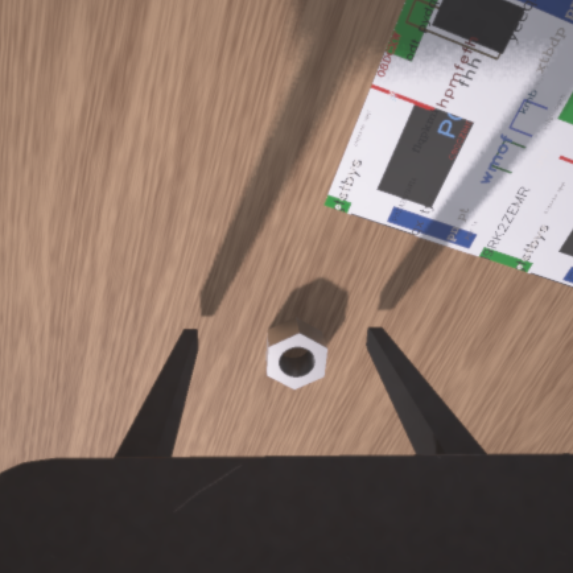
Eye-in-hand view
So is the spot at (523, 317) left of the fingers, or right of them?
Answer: right
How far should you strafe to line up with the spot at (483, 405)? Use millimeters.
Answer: right: 106
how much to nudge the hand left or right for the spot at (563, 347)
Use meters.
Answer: right: 0.138
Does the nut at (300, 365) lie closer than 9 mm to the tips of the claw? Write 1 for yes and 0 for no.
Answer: 0
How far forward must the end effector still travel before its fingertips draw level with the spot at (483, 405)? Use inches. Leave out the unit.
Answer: 0.4
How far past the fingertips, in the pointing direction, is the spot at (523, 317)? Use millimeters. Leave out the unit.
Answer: 9
